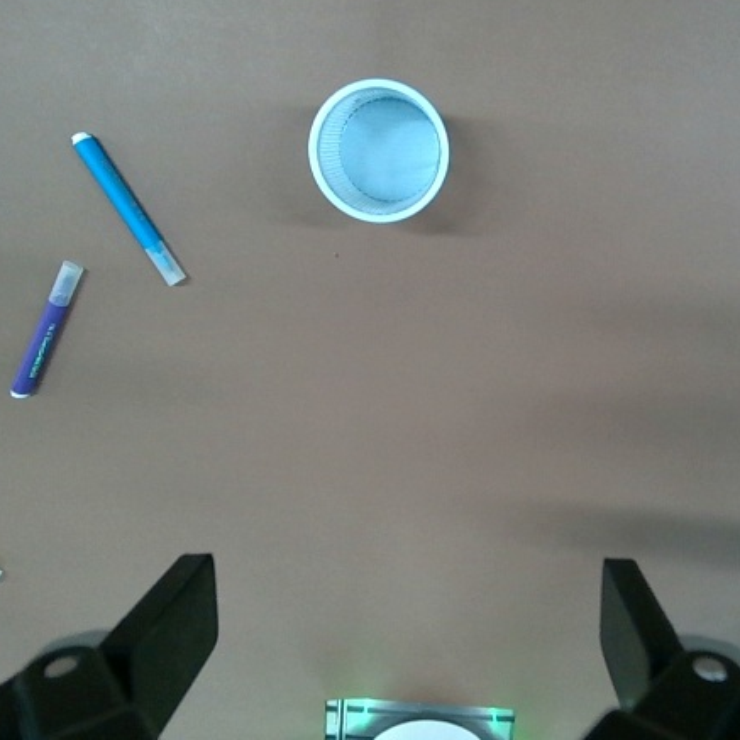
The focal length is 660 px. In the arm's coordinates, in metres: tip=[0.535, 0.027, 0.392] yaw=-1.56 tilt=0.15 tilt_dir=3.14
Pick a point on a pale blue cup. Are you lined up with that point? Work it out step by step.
Pale blue cup: at (380, 153)
Going straight down, the gripper lands at: (441, 284)
Offset right in the picture ≈ -0.046 m
Offset up in the picture ≈ 0.106 m
Picture right, in the arm's axes = (cos(yaw), sin(yaw)) = (cos(-1.56), sin(-1.56)) = (0.011, -1.000)
Picture up, in the arm's axes = (-sin(yaw), cos(yaw)) = (1.000, 0.011)
Move = offset right · picture right + offset up · picture up = -0.046 · (0.011, -1.000) + 0.106 · (1.000, 0.011) = (0.105, 0.047) m
New position = tip + move = (0.535, 0.027) + (0.105, 0.047) = (0.640, 0.074) m
Distance to move = √(0.105² + 0.047²) = 0.115 m
Lined up (within 0.02 m)? 0.115 ≥ 0.02, so no
